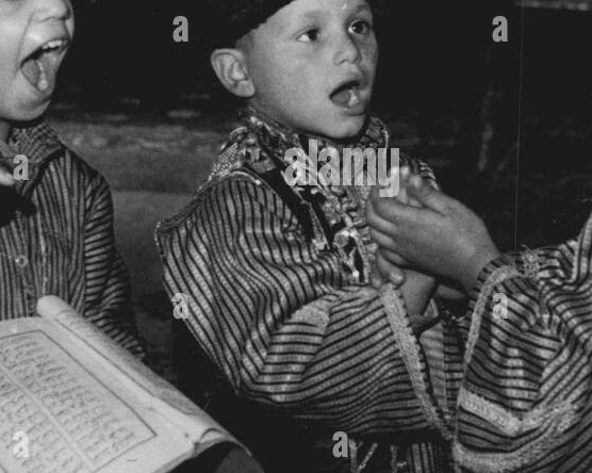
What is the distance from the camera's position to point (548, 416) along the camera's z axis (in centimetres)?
166

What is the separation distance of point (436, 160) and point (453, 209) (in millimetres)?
4483

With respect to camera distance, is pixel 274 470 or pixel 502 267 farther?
pixel 274 470

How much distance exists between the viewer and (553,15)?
7611mm

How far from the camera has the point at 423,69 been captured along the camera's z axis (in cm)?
733

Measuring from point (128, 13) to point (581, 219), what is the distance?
3541mm

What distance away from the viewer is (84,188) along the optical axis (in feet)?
7.10

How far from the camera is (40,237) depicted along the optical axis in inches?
82.6

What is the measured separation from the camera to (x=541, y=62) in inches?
293

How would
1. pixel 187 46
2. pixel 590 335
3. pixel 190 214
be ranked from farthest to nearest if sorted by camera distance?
pixel 187 46 > pixel 190 214 > pixel 590 335

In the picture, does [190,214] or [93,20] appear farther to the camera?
[93,20]

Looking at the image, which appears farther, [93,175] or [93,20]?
[93,20]

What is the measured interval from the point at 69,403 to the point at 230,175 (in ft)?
1.20

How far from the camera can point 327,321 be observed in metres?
1.80

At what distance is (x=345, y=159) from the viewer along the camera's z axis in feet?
6.66

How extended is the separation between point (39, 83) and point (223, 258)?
15.7 inches

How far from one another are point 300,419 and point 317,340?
0.12m

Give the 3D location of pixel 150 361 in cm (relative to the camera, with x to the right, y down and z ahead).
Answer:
(-41, 35, 441)

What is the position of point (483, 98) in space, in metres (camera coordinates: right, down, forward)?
(0.84, -0.61, 6.96)

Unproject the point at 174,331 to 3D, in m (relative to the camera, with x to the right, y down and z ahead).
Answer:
(-0.16, 0.12, 2.01)

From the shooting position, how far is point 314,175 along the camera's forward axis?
2015 mm

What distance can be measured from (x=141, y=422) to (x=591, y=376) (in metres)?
0.48

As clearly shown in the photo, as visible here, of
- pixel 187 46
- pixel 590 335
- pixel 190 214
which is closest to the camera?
pixel 590 335
